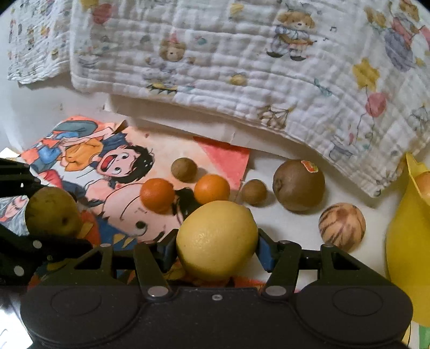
Between the cartoon-papered desk seen at (129,171) and the yellow lemon seen at (216,239), the distance is 17 cm.
Measured from the camera, the closer of the cartoon-papered desk seen at (129,171) and the yellow lemon seen at (216,239) is the yellow lemon.
The surface at (159,279) has a depth from the camera of 6 cm.
Along the camera's viewing axis, the surface at (104,140) is 27 cm out.
The estimated distance from the surface at (159,279) to the surface at (197,242) is 5 cm.
The image puts the surface at (197,242) at a depth of 11 cm.
Comparing the surface at (92,229) and the surface at (270,161), the smaller distance from the camera belongs to the surface at (92,229).
